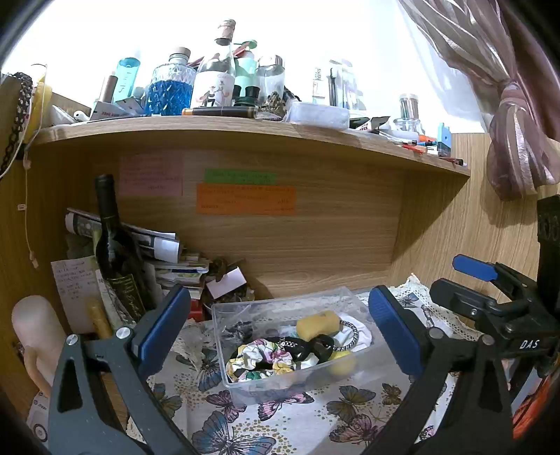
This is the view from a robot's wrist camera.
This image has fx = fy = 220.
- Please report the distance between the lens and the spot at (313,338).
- 0.276 m
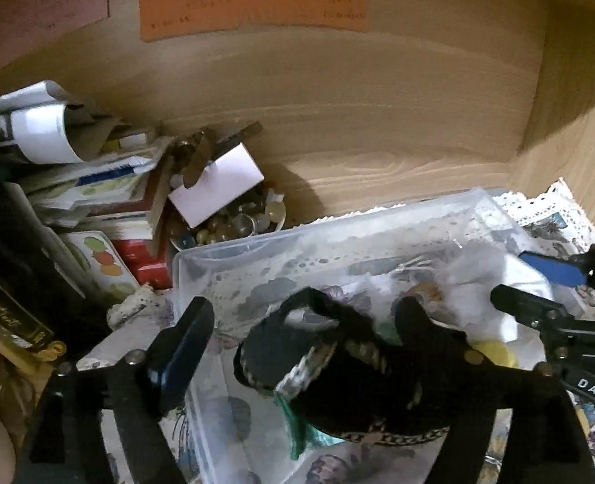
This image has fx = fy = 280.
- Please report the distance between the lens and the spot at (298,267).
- 0.242 m
